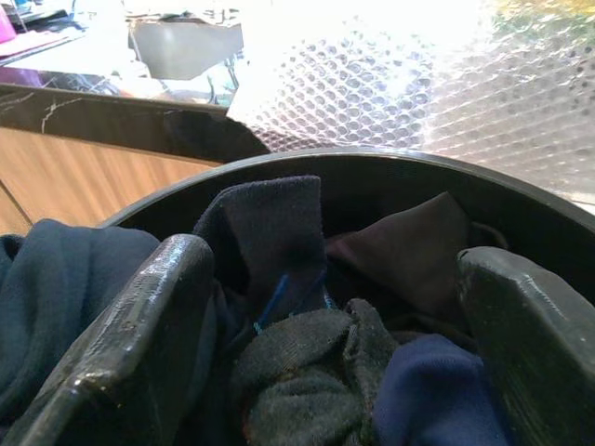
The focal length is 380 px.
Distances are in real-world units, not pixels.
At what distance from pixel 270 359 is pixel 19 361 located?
0.07 metres

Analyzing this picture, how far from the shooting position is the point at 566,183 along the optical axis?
0.23 metres

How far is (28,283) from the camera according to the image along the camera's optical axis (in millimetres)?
106

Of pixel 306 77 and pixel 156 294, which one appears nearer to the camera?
pixel 156 294

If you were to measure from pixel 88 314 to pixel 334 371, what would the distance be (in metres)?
0.08

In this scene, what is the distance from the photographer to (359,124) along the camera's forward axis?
250 millimetres

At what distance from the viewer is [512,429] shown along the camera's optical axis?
0.246 feet

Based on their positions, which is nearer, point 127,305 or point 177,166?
point 127,305

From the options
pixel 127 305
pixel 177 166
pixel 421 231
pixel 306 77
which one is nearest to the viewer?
pixel 127 305

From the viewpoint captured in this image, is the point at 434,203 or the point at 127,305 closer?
the point at 127,305

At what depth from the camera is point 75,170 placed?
29.29 inches

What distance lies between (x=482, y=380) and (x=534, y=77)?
0.603 feet

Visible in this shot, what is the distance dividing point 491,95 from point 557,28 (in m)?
0.04

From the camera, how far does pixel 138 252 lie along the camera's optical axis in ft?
0.42

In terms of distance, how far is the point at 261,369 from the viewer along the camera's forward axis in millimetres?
130

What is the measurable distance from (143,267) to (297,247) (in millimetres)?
111

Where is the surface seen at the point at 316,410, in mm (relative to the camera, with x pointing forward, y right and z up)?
(115, 5, -58)

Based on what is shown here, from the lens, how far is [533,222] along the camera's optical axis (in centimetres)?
19.8

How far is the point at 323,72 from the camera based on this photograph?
0.819 feet

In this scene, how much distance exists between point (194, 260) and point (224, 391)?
0.223 feet

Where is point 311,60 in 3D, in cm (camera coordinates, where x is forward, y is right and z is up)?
(25.4, 0.7, 10.9)

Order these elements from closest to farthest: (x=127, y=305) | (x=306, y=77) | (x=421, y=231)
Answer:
(x=127, y=305) < (x=421, y=231) < (x=306, y=77)

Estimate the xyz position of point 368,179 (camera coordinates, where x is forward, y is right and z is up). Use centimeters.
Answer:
(22.8, 4.1, 2.6)
